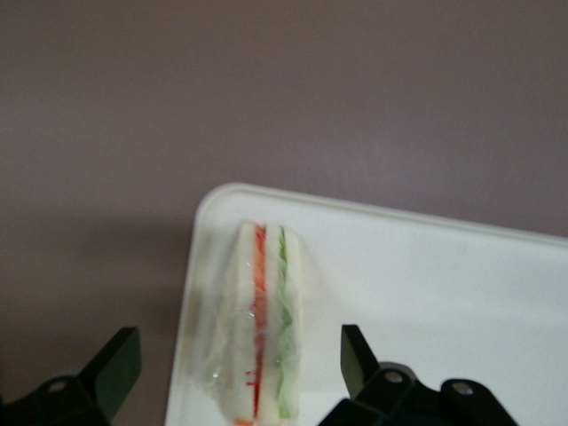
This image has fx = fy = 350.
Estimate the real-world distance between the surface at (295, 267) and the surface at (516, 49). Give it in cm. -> They're about 26.1 cm apart.
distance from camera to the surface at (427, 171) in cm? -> Depth: 28.8 cm.
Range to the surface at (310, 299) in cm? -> 28.7 cm, roughly.
